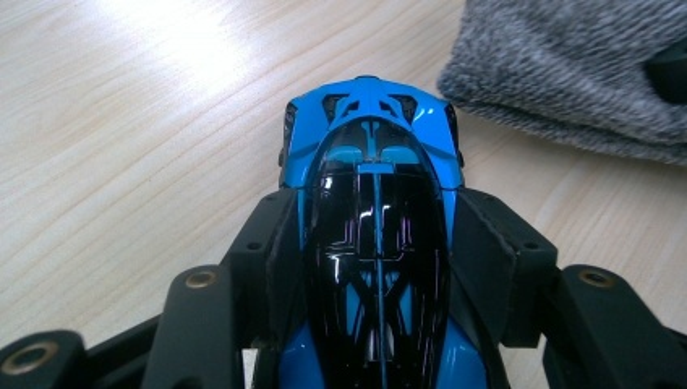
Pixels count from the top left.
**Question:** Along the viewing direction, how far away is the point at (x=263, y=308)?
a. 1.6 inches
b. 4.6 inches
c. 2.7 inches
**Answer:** c.

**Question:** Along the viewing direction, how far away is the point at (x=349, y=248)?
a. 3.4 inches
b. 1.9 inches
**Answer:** a.

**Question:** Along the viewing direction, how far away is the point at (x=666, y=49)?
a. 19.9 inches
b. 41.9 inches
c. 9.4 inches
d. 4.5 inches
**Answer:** d.

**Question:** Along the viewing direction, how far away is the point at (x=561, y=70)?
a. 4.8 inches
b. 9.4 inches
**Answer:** a.

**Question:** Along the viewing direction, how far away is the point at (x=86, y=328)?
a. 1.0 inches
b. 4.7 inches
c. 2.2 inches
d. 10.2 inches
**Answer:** b.

